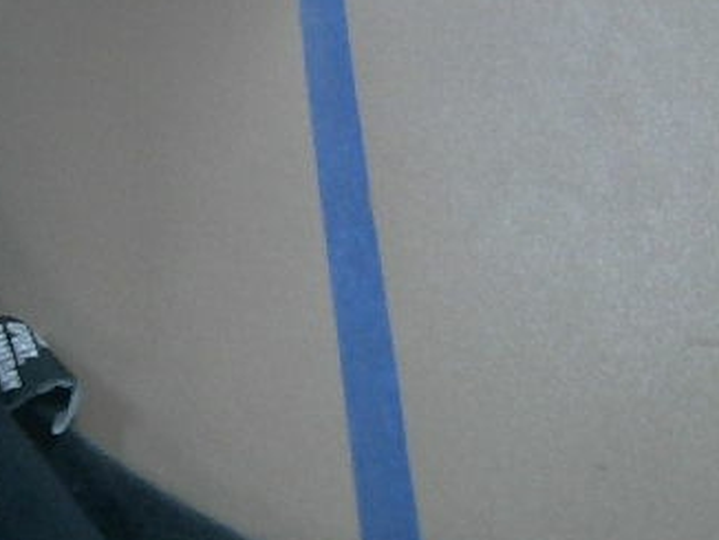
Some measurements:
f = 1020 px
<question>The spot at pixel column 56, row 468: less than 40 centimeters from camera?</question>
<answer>Yes.</answer>
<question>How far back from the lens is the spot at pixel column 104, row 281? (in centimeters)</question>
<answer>19.9 centimeters.</answer>
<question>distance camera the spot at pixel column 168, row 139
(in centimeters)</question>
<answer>21.3 centimeters.</answer>
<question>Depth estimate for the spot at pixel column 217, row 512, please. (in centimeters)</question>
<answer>17.9 centimeters.</answer>
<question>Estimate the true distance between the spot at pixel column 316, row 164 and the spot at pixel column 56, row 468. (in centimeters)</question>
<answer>7.9 centimeters.</answer>
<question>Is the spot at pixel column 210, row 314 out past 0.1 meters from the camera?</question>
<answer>Yes.</answer>
